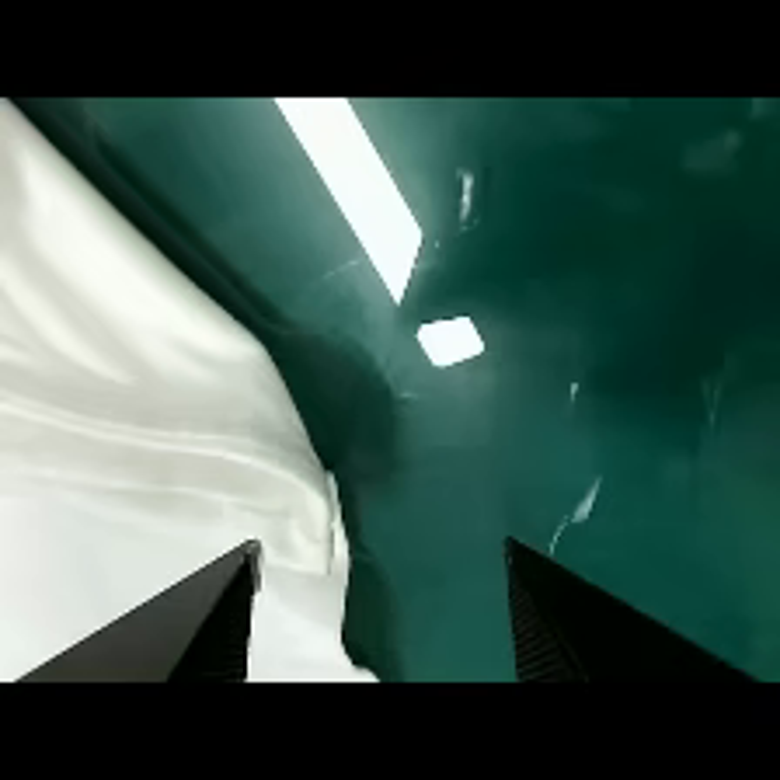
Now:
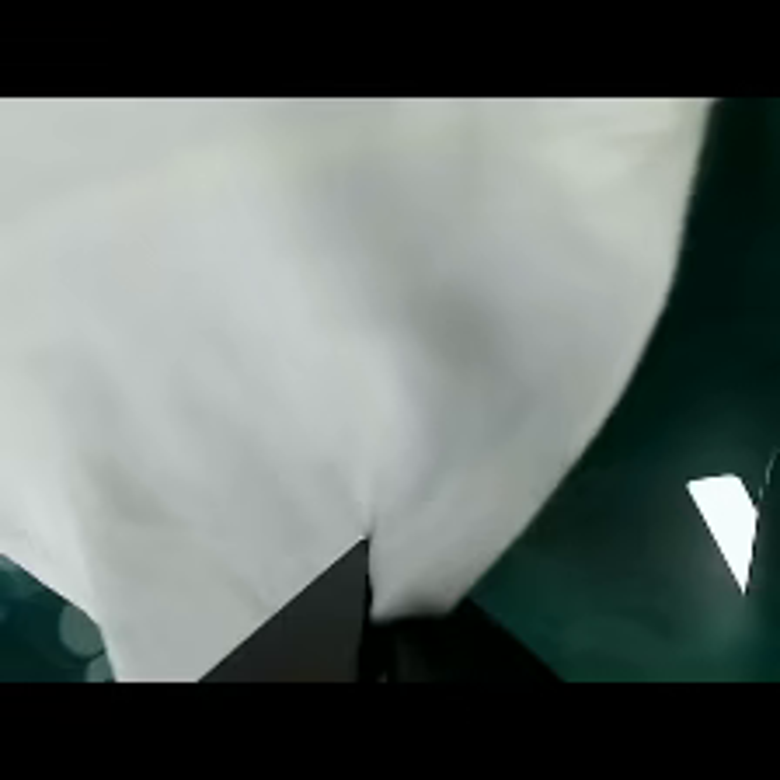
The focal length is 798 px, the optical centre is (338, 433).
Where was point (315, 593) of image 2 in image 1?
on the gripper
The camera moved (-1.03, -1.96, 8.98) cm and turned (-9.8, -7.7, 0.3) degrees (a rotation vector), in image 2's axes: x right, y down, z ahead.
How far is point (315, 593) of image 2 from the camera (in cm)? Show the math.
Match in image 1: it moves with the camera, so can't triangulate
Depth ~ 13.7 cm
